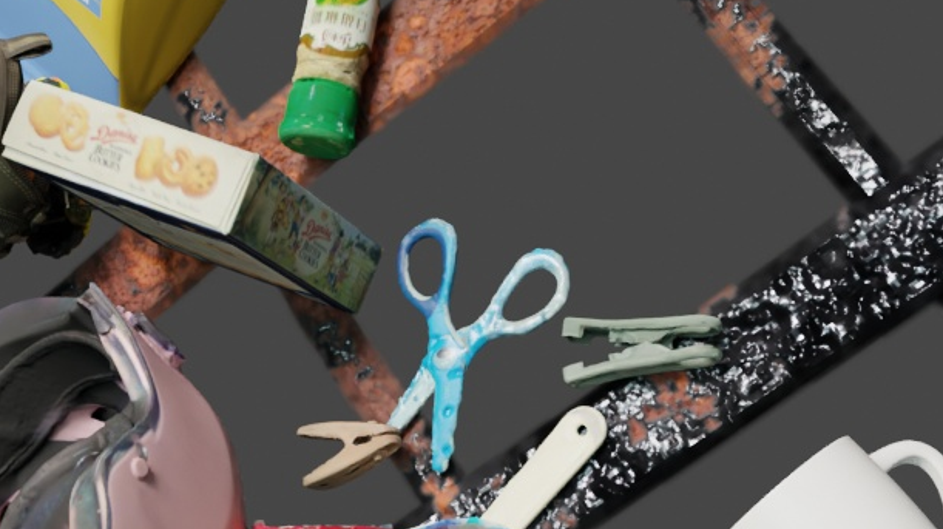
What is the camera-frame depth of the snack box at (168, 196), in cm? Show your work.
Edge pixels: (5, 128), (379, 260)
Real size parallel to the image plane ≈ 20.1 cm
Apparent size = √((379 − 5)² + (260 − 128)²) = 397 px
Focal length ≈ 1420 px
Distance from the camera = focal length × real size / apparent size = 1420 × 20.1 / 397 = 71.9 cm
